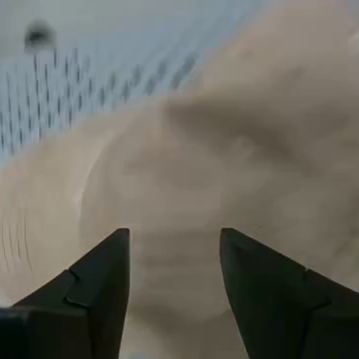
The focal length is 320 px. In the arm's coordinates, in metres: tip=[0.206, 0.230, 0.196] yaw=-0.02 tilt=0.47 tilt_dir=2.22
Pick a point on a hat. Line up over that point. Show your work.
Hat: pixel (220, 159)
Going straight down, the gripper lands at: (199, 220)
Gap right in the image ≈ 0.011 m
Gap up in the image ≈ 0.031 m
Image right, in the arm's axes = (cos(yaw), sin(yaw)) = (cos(-0.02), sin(-0.02)) = (1.000, -0.020)
Image up, in the arm's axes = (-sin(yaw), cos(yaw)) = (0.020, 1.000)
Move = gap right · image right + gap up · image up = 0.011 · (1.000, -0.020) + 0.031 · (0.020, 1.000) = (0.012, 0.031) m
Goal = tip + move = (0.206, 0.230) + (0.012, 0.031) = (0.218, 0.261) m
Distance to move = √(0.012² + 0.031²) = 0.033 m
Lined up before moving (within 0.02 m)? 0.033 ≥ 0.02, so no
